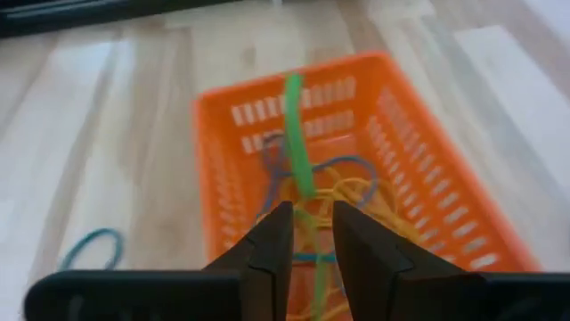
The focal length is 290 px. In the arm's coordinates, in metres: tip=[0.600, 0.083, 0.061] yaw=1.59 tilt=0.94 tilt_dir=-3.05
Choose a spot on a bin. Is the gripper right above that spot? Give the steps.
Bin: pixel (427, 178)
Where the gripper would land: (315, 254)
Gap right in the picture ≈ 0.058 m
Gap up in the picture ≈ 0.027 m
Picture right, in the arm's axes = (cos(yaw), sin(yaw)) = (cos(1.59), sin(1.59)) = (-0.019, 1.000)
Picture up, in the arm's axes = (-sin(yaw), cos(yaw)) = (-1.000, -0.019)
Move = gap right * picture right + gap up * picture up = 0.058 * (-0.019, 1.000) + 0.027 * (-1.000, -0.019) = (-0.028, 0.057) m
Goal = tip + move = (0.600, 0.083) + (-0.028, 0.057) = (0.572, 0.140) m
Distance to move = sqrt((-0.028)^2 + 0.057^2) = 0.064 m
Lined up (within 0.02 m)? 0.064 >= 0.02, so no
